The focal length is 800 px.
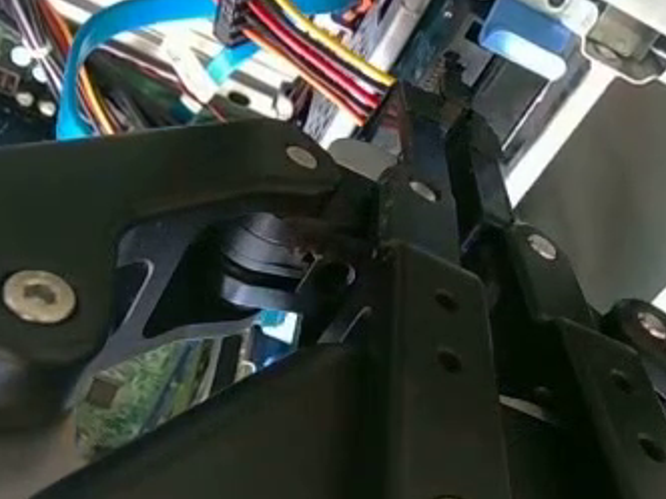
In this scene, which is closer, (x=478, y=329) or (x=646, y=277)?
(x=478, y=329)

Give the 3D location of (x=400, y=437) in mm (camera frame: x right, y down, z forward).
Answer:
(6, 17, 73)

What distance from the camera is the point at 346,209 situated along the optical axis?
0.384 ft

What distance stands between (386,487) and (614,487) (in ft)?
0.090

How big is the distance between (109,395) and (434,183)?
0.345 metres

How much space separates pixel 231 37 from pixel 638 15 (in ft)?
0.256

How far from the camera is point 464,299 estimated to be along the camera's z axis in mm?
97

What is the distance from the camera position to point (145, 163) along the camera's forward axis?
0.099m

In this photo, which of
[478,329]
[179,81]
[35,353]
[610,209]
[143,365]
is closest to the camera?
[35,353]

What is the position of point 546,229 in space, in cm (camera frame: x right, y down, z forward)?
(7.8, -0.7, 28.7)

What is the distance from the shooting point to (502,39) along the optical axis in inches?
5.57

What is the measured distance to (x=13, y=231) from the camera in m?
0.080

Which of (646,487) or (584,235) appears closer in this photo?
(646,487)

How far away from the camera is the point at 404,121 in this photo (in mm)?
146

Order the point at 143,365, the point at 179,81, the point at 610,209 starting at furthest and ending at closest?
the point at 143,365 → the point at 179,81 → the point at 610,209

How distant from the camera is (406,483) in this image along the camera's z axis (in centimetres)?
6.9

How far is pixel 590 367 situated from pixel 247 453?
0.045 meters

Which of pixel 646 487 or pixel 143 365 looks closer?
pixel 646 487

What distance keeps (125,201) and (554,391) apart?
0.057m

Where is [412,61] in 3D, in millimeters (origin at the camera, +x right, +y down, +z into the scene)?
(17, -39, 163)

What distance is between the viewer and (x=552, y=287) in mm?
119

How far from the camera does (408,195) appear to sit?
0.393 ft
